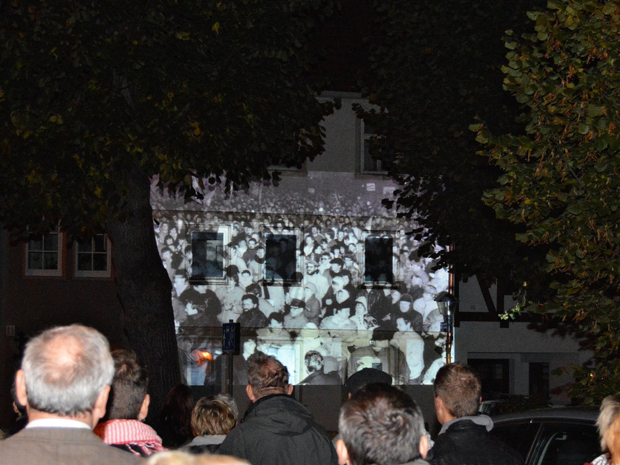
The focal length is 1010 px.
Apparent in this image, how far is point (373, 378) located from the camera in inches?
325

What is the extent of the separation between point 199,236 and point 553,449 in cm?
2224

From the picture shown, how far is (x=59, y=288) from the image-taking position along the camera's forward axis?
28.2m

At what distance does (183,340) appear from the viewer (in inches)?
1099

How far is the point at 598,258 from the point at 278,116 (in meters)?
8.61

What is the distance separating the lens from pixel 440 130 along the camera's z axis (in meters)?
19.2

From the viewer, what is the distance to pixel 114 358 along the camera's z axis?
5890mm

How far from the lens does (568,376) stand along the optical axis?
91.8 feet

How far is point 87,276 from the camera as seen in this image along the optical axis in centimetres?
2849

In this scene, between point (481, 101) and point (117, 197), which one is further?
point (481, 101)

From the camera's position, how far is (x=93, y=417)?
3.20m

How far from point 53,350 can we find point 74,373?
98 millimetres

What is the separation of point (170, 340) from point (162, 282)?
980mm

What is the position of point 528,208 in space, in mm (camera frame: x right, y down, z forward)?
(2005, -217, 9191)

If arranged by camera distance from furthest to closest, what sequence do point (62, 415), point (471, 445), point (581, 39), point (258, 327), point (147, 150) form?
1. point (258, 327)
2. point (147, 150)
3. point (581, 39)
4. point (471, 445)
5. point (62, 415)

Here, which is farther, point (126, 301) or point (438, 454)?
point (126, 301)

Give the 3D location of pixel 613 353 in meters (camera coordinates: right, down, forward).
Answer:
(3.00, 1.20, 9.86)

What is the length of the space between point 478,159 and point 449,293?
10656mm

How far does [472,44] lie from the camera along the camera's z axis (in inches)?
728

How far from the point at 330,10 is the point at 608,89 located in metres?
9.44

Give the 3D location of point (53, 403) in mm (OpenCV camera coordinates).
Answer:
(-786, 523, 3127)

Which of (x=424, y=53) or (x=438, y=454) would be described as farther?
(x=424, y=53)

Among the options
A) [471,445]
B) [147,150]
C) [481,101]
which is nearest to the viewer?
[471,445]
